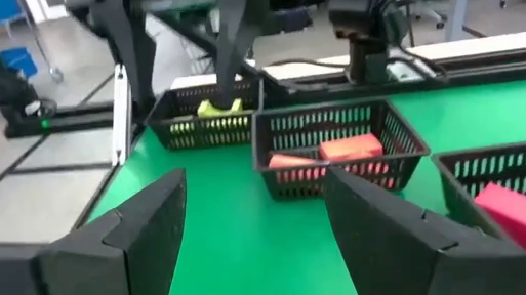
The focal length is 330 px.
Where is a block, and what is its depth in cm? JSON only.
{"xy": [338, 151], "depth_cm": 34.9}
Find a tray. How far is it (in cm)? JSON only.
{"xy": [290, 131], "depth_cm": 38.4}
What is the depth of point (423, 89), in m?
0.45
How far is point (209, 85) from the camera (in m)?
0.49
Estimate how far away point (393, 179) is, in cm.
29.7
